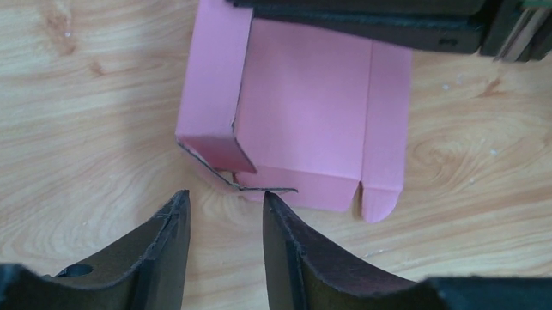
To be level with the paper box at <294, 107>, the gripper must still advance 8.5 cm.
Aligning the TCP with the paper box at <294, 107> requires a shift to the right.
